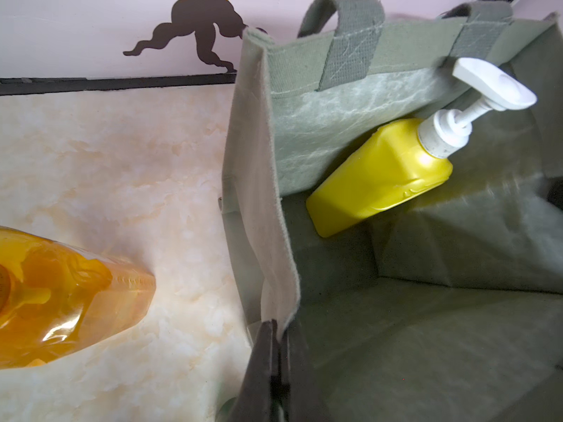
(1) Do you see an orange pump bottle anywhere?
Solution: Yes
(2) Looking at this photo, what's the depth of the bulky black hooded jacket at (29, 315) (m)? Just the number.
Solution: No bulky black hooded jacket visible
(3) Please tell me the depth of the point at (22, 270) as seen from the camera. Answer in m. Just the number.
Solution: 0.129
